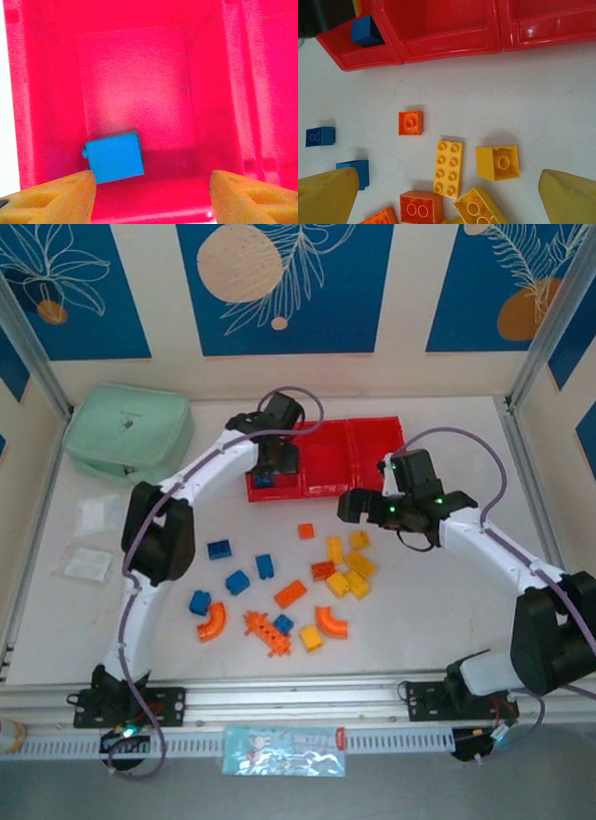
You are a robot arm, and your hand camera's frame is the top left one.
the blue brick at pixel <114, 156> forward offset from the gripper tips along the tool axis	0.037 m.
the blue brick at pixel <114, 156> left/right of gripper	Left.
